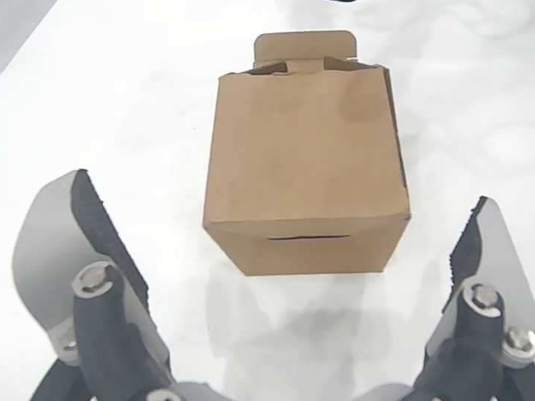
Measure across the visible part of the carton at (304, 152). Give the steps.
Real size ≈ 7.7 cm
Edge pixels: (209, 155), (400, 150)
Size in pixels = sqrt((400 - 209)^2 + (155 - 150)^2) = 191 px
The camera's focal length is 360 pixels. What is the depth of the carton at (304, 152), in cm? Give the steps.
Distance = focal length * real size / size in pixels = 360 * 7.7 / 191 = 14.5 cm
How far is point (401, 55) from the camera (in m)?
0.281
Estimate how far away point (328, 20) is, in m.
0.308
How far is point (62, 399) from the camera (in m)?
0.075
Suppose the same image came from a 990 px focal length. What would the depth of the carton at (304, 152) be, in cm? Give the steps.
Distance = focal length * real size / size in pixels = 990 * 7.7 / 191 = 39.9 cm
